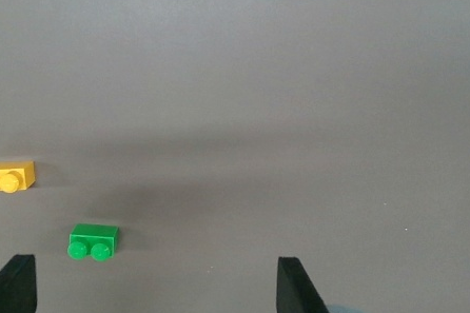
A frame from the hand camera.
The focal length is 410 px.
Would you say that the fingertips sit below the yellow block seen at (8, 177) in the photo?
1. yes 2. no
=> 1.
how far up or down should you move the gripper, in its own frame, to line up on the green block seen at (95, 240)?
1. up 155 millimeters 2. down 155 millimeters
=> 2.
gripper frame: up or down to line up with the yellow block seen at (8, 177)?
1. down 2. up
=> 1.
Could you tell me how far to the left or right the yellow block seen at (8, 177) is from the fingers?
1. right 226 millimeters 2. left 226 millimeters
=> 2.
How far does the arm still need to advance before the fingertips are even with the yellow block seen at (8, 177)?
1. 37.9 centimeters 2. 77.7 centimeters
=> 1.
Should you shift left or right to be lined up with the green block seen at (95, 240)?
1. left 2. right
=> 1.
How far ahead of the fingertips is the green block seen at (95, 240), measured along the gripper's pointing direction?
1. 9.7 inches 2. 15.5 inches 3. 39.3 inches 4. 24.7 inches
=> 2.
